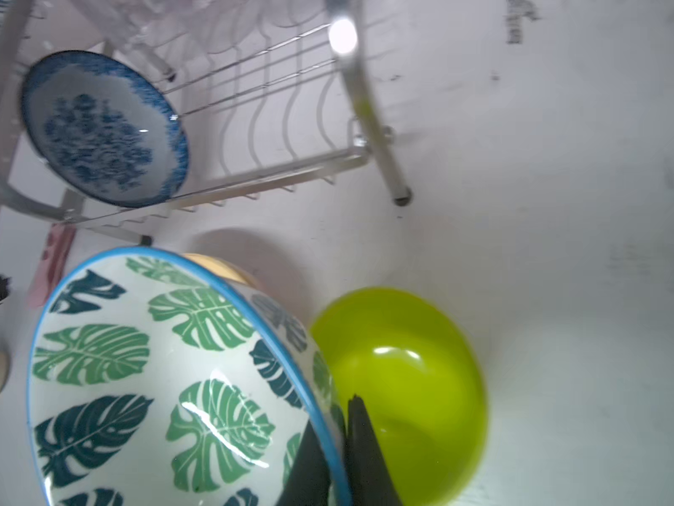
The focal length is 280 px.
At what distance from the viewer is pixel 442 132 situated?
0.24 meters

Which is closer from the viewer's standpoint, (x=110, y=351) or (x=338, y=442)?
(x=338, y=442)

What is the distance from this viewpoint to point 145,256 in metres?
0.09

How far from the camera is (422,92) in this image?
25.0 cm

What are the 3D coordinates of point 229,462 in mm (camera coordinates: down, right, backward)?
(86, -47, -127)

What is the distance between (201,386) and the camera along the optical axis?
133 mm

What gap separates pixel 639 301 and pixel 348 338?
0.584 feet

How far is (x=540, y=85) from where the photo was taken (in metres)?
0.21

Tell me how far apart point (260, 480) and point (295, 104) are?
0.29 meters

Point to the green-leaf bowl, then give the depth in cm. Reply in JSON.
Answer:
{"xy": [145, 372], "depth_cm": 13.0}

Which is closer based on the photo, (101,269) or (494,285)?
(101,269)

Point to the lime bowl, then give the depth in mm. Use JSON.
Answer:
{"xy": [408, 351], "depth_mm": 183}

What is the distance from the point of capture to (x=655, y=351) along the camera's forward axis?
0.536ft

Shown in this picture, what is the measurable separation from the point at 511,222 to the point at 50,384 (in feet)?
0.87

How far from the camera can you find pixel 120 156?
0.874 ft

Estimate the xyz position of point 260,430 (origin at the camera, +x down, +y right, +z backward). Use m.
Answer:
(0.072, -0.033, -0.125)

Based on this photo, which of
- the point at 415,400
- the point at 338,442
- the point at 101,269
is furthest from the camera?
the point at 415,400

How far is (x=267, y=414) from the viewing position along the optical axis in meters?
0.12
